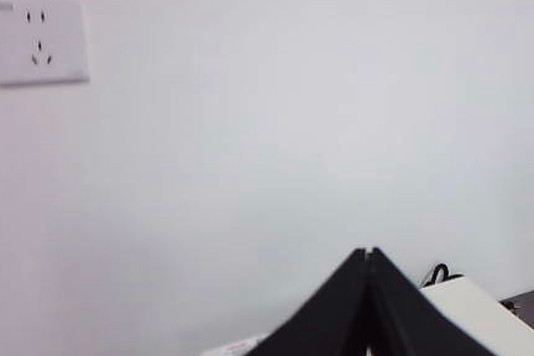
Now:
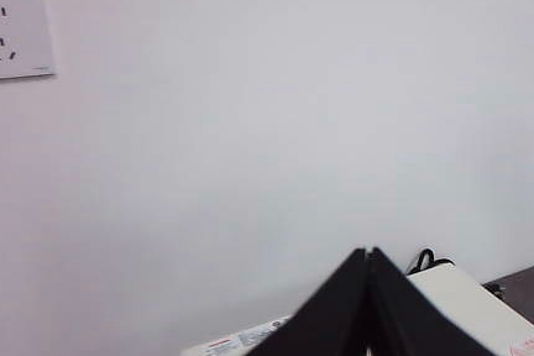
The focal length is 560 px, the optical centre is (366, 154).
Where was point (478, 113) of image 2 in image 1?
[496, 129]
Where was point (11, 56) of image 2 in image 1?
[48, 60]
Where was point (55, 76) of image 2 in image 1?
[86, 81]
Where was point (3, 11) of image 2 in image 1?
[42, 17]
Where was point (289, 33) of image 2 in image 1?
[313, 46]
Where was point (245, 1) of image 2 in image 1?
[271, 14]
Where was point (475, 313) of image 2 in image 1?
[489, 326]
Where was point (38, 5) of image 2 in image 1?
[75, 13]
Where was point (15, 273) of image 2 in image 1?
[40, 271]
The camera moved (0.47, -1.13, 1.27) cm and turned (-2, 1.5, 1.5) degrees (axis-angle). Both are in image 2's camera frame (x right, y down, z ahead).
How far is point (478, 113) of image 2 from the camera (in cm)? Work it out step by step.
Same point in image 1: (496, 129)
Lens distortion: small
Corrected for the turn = (496, 129) rotated by (2, -1.5, -1.5) degrees = (480, 106)
Disparity in y = 106 - 113 = -7 px, too small to triangulate
Depth by eye ≈ 94.2 cm
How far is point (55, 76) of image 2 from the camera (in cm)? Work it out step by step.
Same point in image 1: (86, 81)
Lens distortion: small
Corrected for the turn = (86, 81) rotated by (2, -1.5, -1.5) degrees = (64, 68)
Disparity in x = 64 - 55 = 9 px, too small to triangulate
Depth by eye ≈ 61.1 cm
